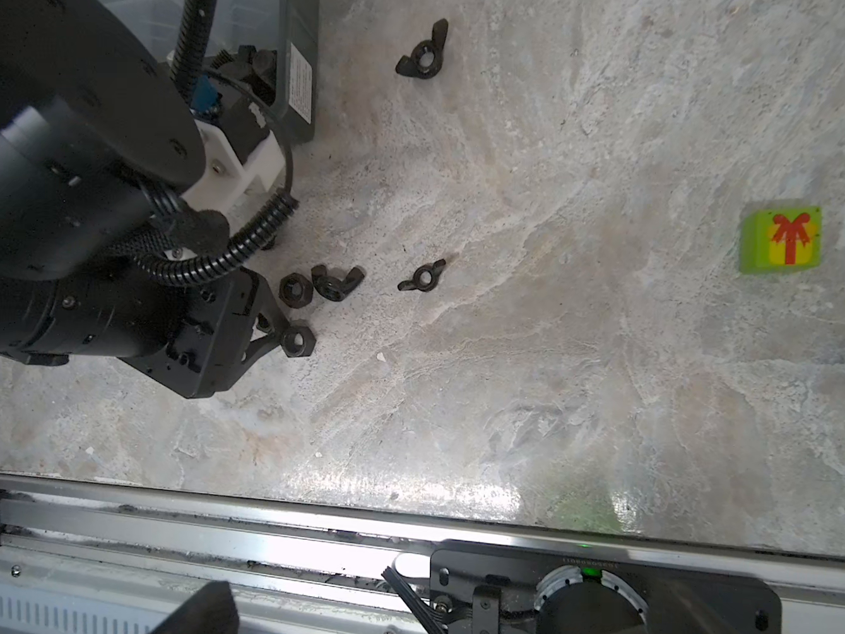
Operator: Give the vertical distance between the gripper's pointing direction and the green cube @ (781, 245) in the hand-mounted camera view. Measure in mm. No need to be exact. Reply in plain English.
Robot: The up/down move of the end effector in its own frame that lines it up with the green cube @ (781, 245) is 37 millimeters up.
Operator: What's the approach-axis offset to the green cube @ (781, 245) from the fingertips in mm? No need to be exact. Reply in plain English.
Robot: The green cube @ (781, 245) lies ahead of the gripper tips, along the gripper axis, by 160 millimeters.
Operator: In image terms, is the green cube @ (781, 245) left of the end effector?
Robot: No.
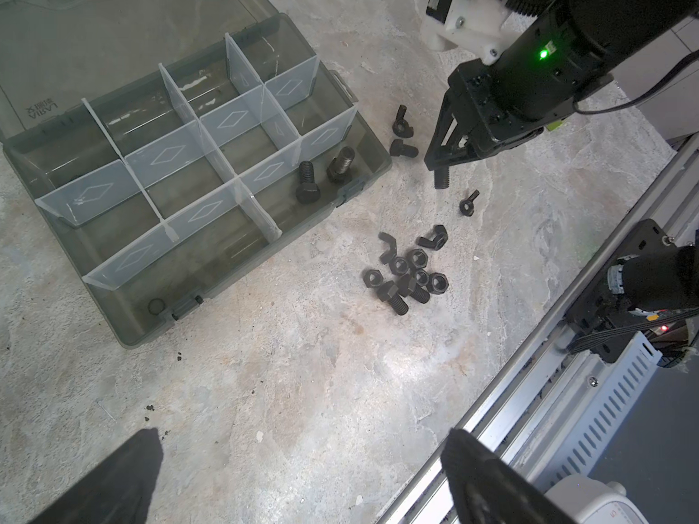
Operator: Give the vertical distance between the gripper's pointing direction and the shaft @ (441, 178) in the hand-mounted camera view. Measure in mm. No need to be exact. Reply in plain English.
Robot: The up/down move of the end effector in its own frame that lines it up with the shaft @ (441, 178) is 18 millimeters up.
Operator: What's the approach-axis offset to the shaft @ (441, 178) from the fingertips in mm? No need to be exact. Reply in plain English.
Robot: The shaft @ (441, 178) lies ahead of the gripper tips, along the gripper axis, by 276 millimeters.
Operator: In image terms, is the shaft @ (441, 178) left of the end effector?
Robot: No.
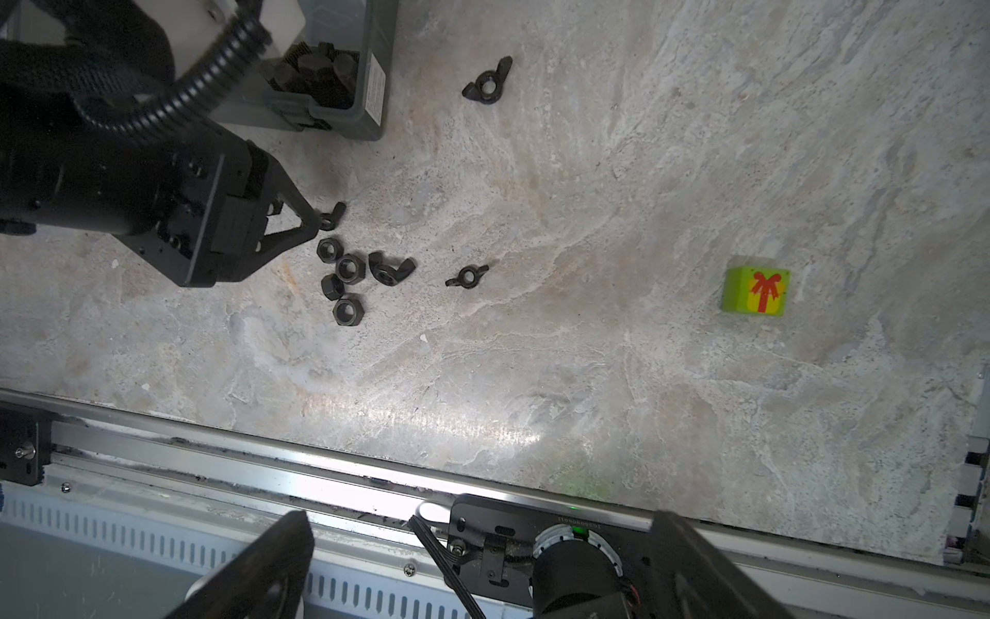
Operator: Give the vertical distance between the gripper's pointing direction and the case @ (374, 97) in the hand-mounted camera view. Measure in mm. No need to be exact. Reply in plain English.
Robot: The up/down move of the end effector in its own frame that lines it up with the case is 115 millimeters up.
Operator: What's the approach-axis offset to the case from the fingertips in mm? No need to be exact. Reply in plain English.
Robot: The case lies ahead of the gripper tips, along the gripper axis, by 233 millimeters.
Operator: In image terms, is the case left of the end effector?
Robot: Yes.
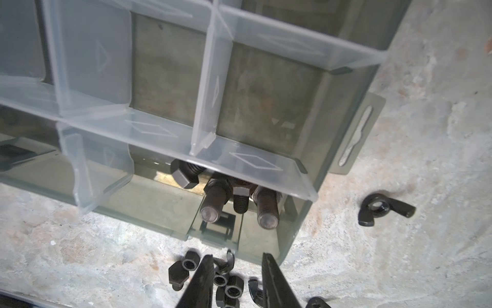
Operator: What's the approach-axis offset to the lone wing nut @ (383, 209) from the fingertips in mm? No need to be exact. Reply in plain English.
Robot: The lone wing nut @ (383, 209) lies ahead of the gripper tips, along the gripper axis, by 54 millimeters.
Operator: In image terms, is the lone wing nut @ (383, 209) left of the end effector?
Robot: No.
